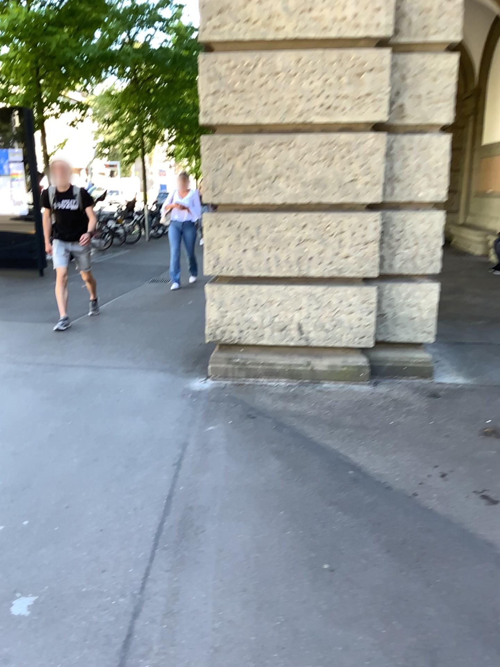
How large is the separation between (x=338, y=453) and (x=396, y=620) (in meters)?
1.23

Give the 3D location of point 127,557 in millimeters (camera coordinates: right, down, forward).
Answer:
(-483, 884, 2166)

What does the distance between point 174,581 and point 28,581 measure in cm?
53

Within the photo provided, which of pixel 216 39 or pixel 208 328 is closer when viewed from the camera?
pixel 216 39

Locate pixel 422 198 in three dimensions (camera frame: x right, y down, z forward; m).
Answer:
(1.20, -0.94, 3.89)

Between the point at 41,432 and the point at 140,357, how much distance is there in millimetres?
1569

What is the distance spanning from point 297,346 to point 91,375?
5.21 feet

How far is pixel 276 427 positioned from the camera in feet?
11.1

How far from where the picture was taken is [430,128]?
376 centimetres

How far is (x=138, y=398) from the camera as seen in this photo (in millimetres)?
3805

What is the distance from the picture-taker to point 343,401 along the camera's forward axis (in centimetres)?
380

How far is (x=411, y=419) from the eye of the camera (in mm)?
3510

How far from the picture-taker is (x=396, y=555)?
219cm

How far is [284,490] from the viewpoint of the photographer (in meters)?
2.66

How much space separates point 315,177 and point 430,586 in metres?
2.64

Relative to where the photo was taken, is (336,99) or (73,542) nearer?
(73,542)

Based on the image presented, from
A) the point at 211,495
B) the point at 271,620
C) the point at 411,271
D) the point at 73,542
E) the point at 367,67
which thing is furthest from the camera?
the point at 411,271

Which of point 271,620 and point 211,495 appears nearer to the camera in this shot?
point 271,620

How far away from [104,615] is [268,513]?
837mm

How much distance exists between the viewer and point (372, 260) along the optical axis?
388cm

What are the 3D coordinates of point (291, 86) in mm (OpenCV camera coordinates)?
(266, -1604, 3619)

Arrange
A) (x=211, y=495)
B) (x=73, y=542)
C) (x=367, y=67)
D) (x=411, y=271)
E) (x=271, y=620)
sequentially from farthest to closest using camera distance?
(x=411, y=271) → (x=367, y=67) → (x=211, y=495) → (x=73, y=542) → (x=271, y=620)

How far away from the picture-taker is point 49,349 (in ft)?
16.1
